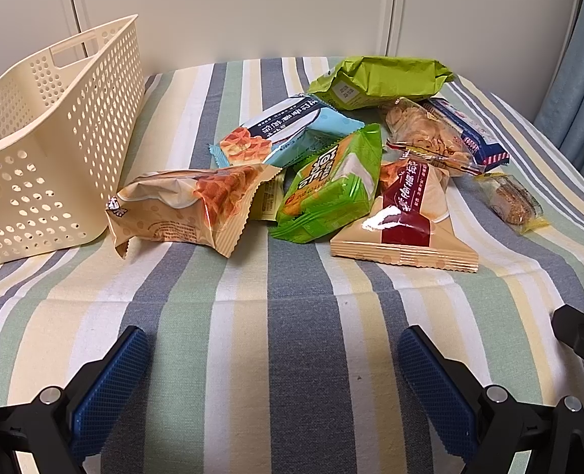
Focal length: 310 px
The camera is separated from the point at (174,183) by 6.1 inches.
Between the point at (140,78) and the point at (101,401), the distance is 13.9 inches.
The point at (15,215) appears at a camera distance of 5.6 inches.
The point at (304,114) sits 8.7 inches from the camera.
